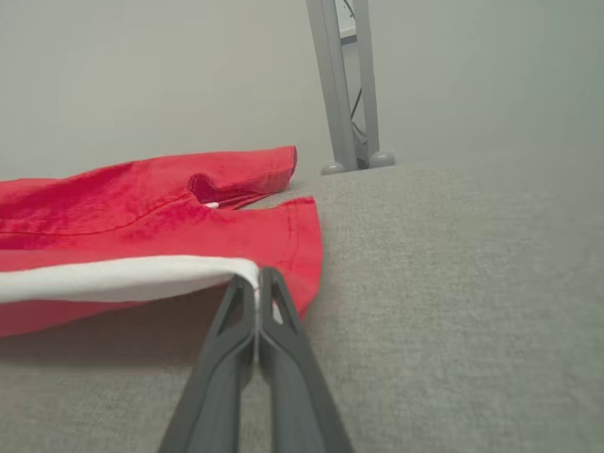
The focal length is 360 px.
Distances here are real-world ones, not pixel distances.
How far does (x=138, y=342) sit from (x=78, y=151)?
600 millimetres

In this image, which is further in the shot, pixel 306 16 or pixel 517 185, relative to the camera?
pixel 306 16

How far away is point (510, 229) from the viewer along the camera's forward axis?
0.193 metres

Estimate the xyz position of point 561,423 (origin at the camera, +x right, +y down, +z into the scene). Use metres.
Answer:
(0.077, 0.059, 0.111)

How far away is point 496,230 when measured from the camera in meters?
0.194

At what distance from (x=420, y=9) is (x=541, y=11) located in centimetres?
14.0

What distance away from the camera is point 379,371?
0.135m

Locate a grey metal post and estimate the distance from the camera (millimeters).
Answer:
[339,68], 529 millimeters

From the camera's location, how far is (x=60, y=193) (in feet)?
0.861

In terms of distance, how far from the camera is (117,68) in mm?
534

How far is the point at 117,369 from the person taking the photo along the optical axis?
0.155 meters

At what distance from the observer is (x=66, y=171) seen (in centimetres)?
64.4

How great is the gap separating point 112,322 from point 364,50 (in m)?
0.482

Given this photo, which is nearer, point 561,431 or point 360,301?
point 561,431

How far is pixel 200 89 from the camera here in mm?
546

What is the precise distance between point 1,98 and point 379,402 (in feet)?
2.536

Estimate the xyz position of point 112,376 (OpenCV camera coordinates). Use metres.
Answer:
(-0.088, 0.070, 0.151)

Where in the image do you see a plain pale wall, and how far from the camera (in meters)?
(79, 55), 0.524 meters

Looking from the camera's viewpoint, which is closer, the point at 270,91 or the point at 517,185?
the point at 517,185
